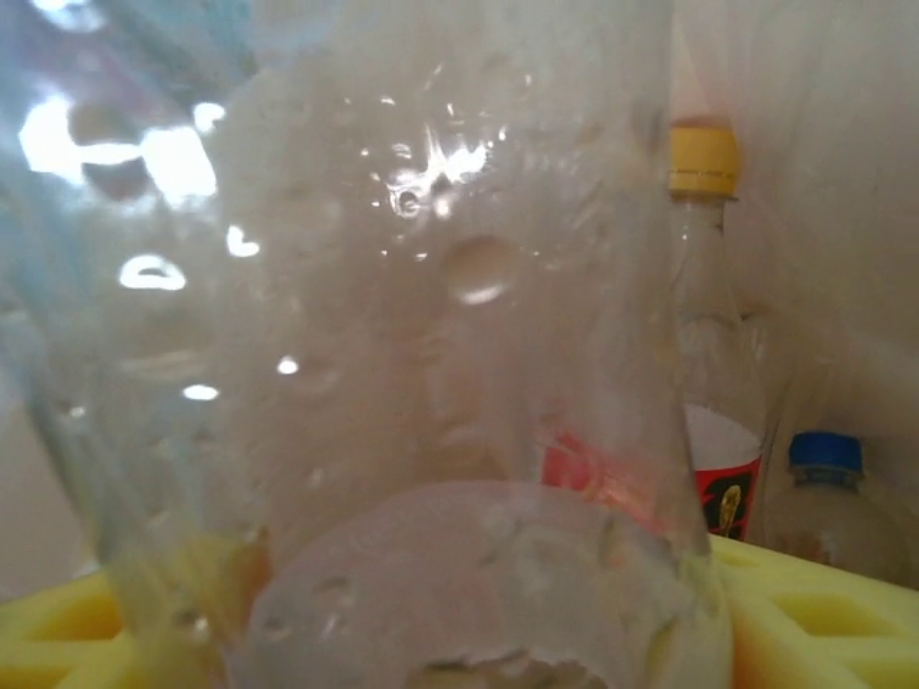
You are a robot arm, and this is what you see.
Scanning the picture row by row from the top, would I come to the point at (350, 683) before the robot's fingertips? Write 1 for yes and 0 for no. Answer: 0.
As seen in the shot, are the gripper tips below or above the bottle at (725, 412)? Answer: In the shot, the gripper tips are below the bottle at (725, 412).
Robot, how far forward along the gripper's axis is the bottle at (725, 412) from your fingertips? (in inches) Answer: Around 2.9 in to go.
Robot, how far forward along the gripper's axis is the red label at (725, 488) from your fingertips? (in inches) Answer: Around 2.2 in to go.
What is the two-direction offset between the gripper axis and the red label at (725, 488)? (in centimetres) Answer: Shift 7.5 cm right and 3.3 cm down.
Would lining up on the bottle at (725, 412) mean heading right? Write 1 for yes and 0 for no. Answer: 1
